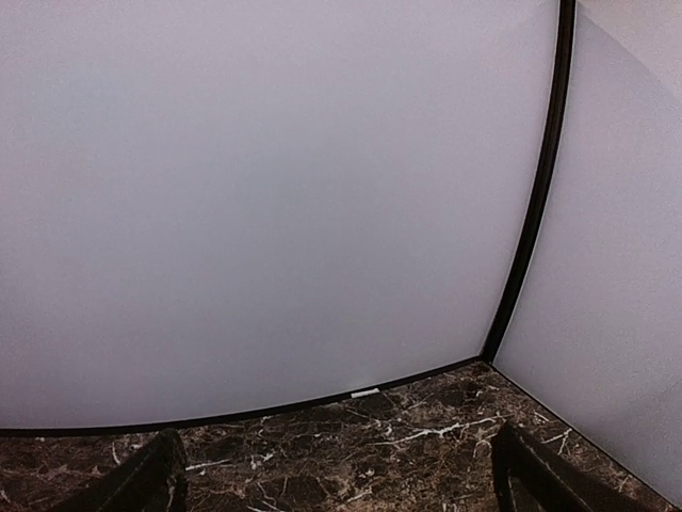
Who is nearer to the camera, the spot at pixel (x=239, y=268) or the spot at pixel (x=599, y=175)? the spot at pixel (x=239, y=268)
Who is nearer to the camera, the spot at pixel (x=81, y=322) or the spot at pixel (x=369, y=452)? the spot at pixel (x=81, y=322)
Who is nearer to the camera, the spot at pixel (x=589, y=78) or the spot at pixel (x=52, y=184)? the spot at pixel (x=52, y=184)
So how far is the spot at pixel (x=81, y=322) from the spot at pixel (x=85, y=300)? A rough figure will do. Spell it out. four centimetres
Estimate the camera's range to the spot at pixel (x=85, y=300). A rough figure will do. Spell it out. forty-two centimetres
Measure the straight-line distance from the spot at pixel (x=589, y=78) to the spot at pixel (x=369, y=452). A rough figure will do. Spell it out. eighty-nine centimetres
